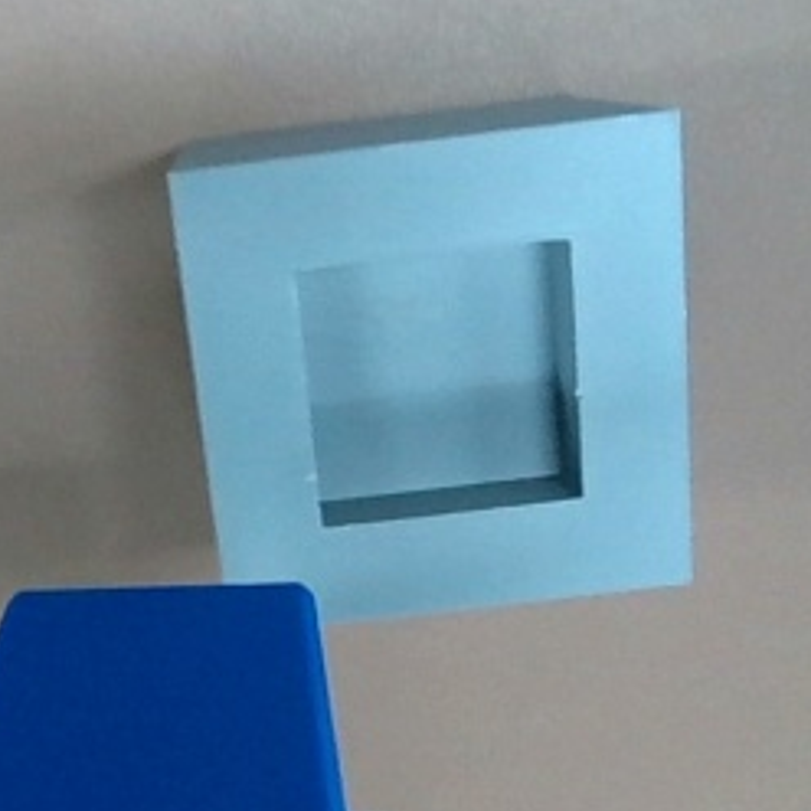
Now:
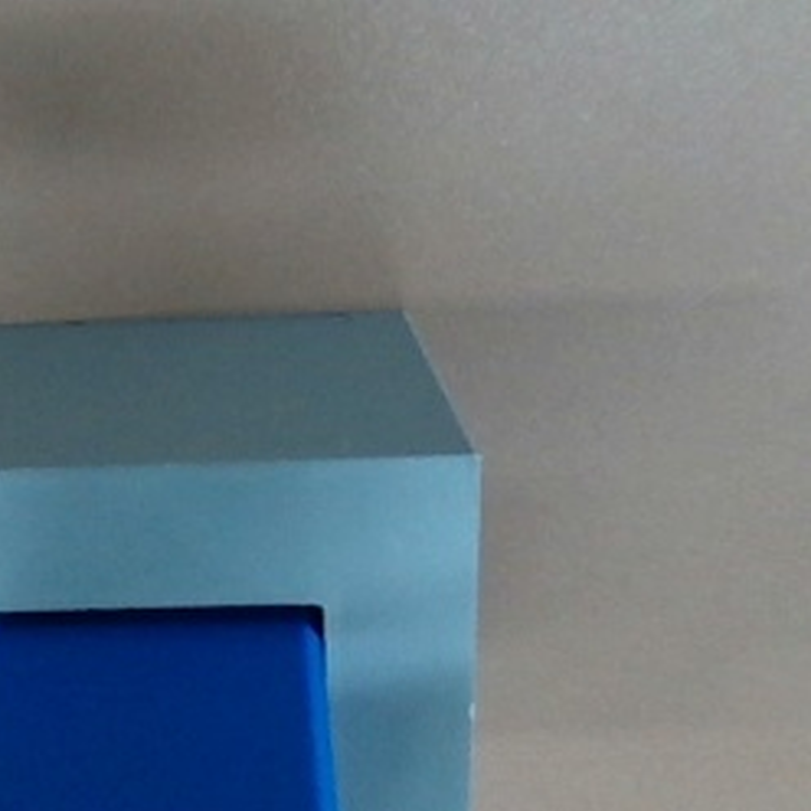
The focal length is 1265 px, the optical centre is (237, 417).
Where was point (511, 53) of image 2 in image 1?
out of view
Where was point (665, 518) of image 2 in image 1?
[779, 298]
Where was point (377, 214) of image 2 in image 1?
[530, 72]
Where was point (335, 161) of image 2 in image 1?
[494, 33]
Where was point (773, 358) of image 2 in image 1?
out of view
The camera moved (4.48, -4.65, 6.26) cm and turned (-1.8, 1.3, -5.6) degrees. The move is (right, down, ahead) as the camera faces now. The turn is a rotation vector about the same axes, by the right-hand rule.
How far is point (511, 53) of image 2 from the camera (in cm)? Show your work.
In image 1: out of view, so can't triangulate
Depth by eye ~ 22.4 cm
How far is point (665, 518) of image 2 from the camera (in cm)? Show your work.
In image 1: (779, 298)
Lens distortion: small
Corrected for the turn = (779, 298) rotated by (1.8, -1.3, 5.6) degrees = (758, 311)
Parallax in y = 311 - 518 = -207 px
Pixels from centre = 311 - 417 = -106 px
Depth = (focal length * move down - pixels from centre * move ahead) / parallax = (1265 * (-4.65) - (-106) * 6.26) / (-207) = (-5882.25 - (-663.56)) / (-207) = -5218.69 / (-207) = 25.2 cm
